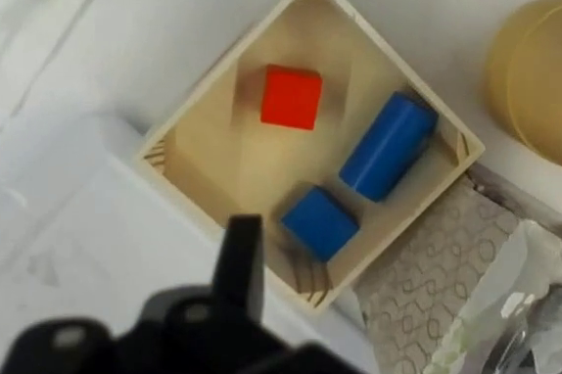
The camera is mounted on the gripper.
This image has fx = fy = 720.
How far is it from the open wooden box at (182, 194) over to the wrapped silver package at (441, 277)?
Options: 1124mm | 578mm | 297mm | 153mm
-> 153mm
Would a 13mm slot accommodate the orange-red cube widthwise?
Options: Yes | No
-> No
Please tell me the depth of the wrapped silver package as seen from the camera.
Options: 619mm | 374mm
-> 374mm
